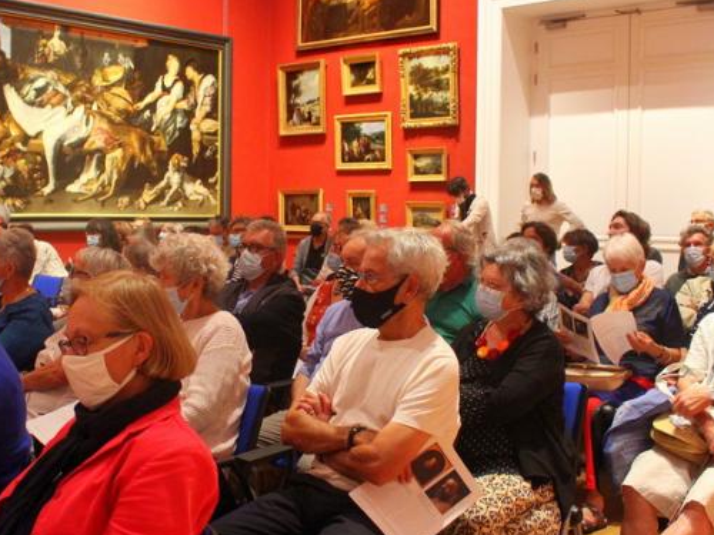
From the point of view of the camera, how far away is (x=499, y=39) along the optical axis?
12.5 m

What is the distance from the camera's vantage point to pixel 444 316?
5327 millimetres

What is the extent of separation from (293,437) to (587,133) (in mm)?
10239

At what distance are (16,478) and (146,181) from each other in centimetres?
1112

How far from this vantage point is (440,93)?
43.1 ft

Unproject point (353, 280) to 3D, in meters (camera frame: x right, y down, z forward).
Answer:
(-0.02, 0.07, 5.24)

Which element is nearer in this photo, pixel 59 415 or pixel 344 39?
pixel 59 415

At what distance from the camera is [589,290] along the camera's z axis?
751cm

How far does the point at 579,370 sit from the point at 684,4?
326 inches

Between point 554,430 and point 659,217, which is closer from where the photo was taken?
point 554,430

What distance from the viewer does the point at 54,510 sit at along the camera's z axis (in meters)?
2.31

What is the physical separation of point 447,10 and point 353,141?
2396mm

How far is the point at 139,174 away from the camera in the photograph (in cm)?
1341

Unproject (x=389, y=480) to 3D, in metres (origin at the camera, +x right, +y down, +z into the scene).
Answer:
(0.11, 0.73, 3.20)

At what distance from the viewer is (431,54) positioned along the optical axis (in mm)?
13165

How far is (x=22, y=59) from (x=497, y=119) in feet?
20.8

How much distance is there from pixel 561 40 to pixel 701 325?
928 cm

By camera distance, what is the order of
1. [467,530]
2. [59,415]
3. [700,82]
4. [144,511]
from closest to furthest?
[144,511], [467,530], [59,415], [700,82]

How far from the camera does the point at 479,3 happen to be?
12.7m

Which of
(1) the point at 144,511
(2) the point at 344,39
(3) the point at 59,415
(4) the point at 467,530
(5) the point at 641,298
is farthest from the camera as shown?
(2) the point at 344,39

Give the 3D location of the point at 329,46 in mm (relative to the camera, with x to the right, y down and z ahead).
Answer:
(-435, -3427, 14382)

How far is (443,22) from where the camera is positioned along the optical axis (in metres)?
13.1
